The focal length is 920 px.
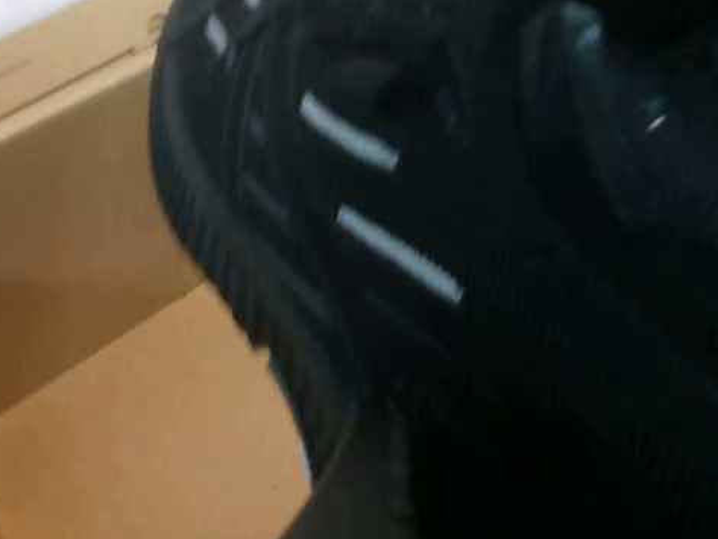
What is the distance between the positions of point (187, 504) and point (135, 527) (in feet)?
0.070

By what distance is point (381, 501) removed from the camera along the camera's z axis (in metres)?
0.083

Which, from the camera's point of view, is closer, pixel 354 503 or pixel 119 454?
pixel 354 503

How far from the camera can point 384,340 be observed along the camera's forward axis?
4.91 inches

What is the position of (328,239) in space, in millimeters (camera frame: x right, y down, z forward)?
(-4, -4, 131)

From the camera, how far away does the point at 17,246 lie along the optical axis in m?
0.379

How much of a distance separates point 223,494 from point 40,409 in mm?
103

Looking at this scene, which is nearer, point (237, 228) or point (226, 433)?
point (237, 228)

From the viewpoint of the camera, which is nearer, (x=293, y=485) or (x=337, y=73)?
(x=337, y=73)

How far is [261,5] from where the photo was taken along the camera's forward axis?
0.144 meters

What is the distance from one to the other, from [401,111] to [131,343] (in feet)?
1.127

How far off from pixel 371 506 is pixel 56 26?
0.544 metres

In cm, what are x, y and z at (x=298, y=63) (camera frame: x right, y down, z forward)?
(-0.9, -3.0, 13.4)

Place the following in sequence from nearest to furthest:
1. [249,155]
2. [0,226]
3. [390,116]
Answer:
1. [390,116]
2. [249,155]
3. [0,226]

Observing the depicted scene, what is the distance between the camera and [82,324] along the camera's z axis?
1.390ft

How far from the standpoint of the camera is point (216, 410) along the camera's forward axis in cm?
39.9

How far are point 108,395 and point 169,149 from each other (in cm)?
26.1

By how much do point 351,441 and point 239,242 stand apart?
6.6cm

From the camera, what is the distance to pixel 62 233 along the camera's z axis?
39.2 centimetres

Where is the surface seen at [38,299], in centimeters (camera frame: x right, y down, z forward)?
(-13.9, 1.3, 39.9)

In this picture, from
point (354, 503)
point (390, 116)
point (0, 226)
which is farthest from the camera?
point (0, 226)

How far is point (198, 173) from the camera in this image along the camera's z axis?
166 millimetres

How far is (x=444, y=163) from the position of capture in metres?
0.114
